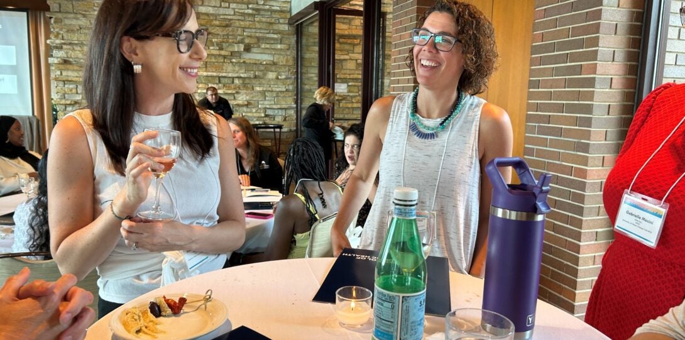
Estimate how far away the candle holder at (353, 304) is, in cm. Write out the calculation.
Edges: (353, 285), (353, 327)
Real span ≈ 9.0 cm
Apparent span = 327 - 285 = 42 px
Focal length ≈ 470 px
Distance from the camera = focal length * real span / apparent span = 470 * 9.0 / 42 = 100.7 cm
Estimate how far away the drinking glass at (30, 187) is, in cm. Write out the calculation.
Edges: (28, 176), (28, 198)
Real span ≈ 12.8 cm
Apparent span = 198 - 176 = 22 px
Distance from the camera = focal length * real span / apparent span = 470 * 12.8 / 22 = 273.5 cm
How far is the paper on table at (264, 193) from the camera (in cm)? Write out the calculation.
Edges: (242, 192), (281, 193)
Real span ≈ 28.5 cm
Apparent span = sqrt((281 - 242)^2 + (193 - 192)^2) = 39 px
Distance from the camera = focal length * real span / apparent span = 470 * 28.5 / 39 = 343.5 cm
